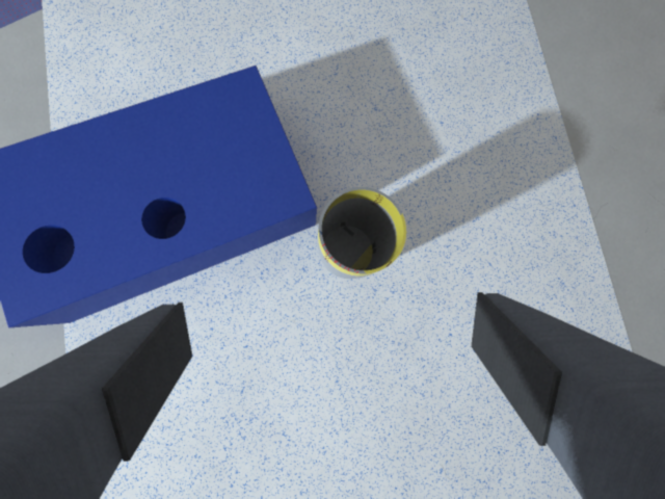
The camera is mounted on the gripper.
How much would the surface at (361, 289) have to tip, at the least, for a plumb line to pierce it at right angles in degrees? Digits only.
0

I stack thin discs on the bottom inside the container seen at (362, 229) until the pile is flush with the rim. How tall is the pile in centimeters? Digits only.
6.3

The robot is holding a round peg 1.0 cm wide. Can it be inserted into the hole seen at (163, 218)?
Yes

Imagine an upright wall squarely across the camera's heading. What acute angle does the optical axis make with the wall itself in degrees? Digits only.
10

